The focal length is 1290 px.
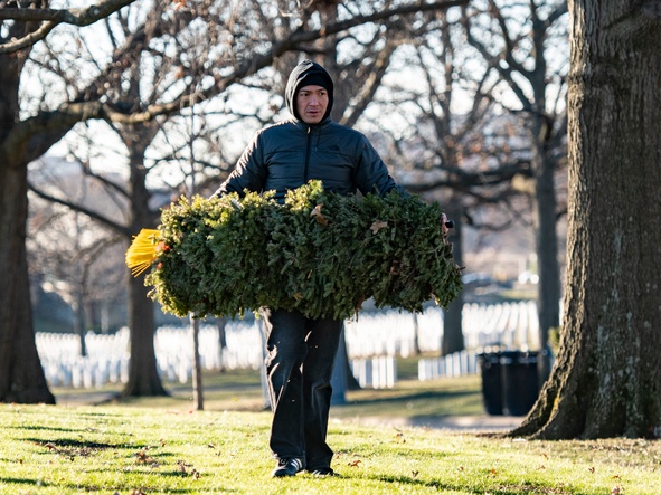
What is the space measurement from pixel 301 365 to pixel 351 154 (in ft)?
4.45

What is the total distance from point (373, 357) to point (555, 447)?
33.0 m

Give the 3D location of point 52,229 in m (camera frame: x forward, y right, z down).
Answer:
(54.23, -11.75, -0.76)

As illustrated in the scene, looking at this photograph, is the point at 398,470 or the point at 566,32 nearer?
the point at 398,470

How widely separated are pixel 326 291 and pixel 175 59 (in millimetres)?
12324

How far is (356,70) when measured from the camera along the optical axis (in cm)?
2753

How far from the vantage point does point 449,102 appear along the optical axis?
108 feet

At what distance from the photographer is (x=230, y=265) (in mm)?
7598

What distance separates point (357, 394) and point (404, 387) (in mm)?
2056

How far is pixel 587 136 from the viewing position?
38.7ft

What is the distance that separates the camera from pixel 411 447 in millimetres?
10487

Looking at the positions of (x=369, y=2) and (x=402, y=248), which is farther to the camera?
(x=369, y=2)

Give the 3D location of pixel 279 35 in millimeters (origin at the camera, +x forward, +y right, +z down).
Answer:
(22313, -887, -3650)

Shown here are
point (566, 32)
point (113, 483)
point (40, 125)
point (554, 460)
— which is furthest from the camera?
point (566, 32)

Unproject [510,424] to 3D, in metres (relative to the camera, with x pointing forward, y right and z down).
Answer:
(20.63, 2.85, 2.80)

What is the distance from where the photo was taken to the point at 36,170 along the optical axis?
38.2 m

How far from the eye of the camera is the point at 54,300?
76.2 meters

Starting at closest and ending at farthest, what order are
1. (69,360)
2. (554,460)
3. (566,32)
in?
(554,460)
(566,32)
(69,360)

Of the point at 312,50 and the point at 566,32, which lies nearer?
the point at 312,50

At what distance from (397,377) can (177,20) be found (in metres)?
18.4

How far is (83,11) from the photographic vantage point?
445 inches

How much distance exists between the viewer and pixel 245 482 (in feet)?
25.1

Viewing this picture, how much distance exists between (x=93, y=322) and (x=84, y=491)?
68898 mm
